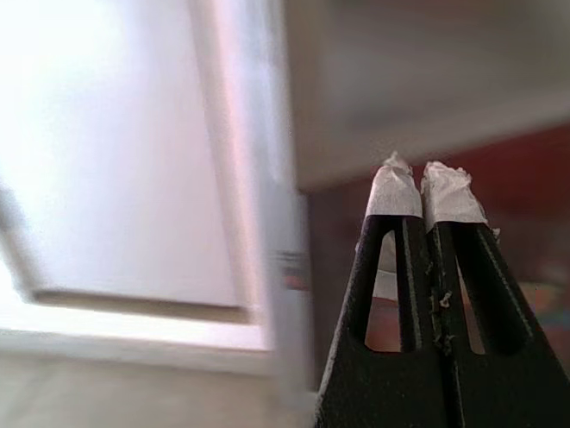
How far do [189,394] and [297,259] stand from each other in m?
0.646

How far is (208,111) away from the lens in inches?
39.03

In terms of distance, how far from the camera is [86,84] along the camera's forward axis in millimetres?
1011

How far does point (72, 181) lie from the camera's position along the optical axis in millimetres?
1159

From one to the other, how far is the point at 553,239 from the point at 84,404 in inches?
44.06

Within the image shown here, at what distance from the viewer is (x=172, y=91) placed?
3.220ft

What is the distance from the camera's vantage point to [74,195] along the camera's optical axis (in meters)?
1.177

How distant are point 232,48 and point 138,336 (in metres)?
0.789

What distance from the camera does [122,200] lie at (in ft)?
3.811

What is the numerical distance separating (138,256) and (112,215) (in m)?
0.115

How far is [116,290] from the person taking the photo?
1340 mm

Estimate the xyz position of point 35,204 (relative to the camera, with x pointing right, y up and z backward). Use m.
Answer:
(-0.499, 0.021, -1.216)

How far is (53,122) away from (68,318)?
52.6 cm

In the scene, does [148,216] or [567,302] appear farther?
[148,216]

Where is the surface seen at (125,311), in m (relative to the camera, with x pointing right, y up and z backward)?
(-0.361, -0.223, -1.357)

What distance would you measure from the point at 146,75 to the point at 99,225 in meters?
0.385

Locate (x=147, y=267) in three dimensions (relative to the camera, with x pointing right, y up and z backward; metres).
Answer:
(-0.292, -0.116, -1.273)

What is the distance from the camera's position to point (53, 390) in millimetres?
1408

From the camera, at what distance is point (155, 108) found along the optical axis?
1.011 meters
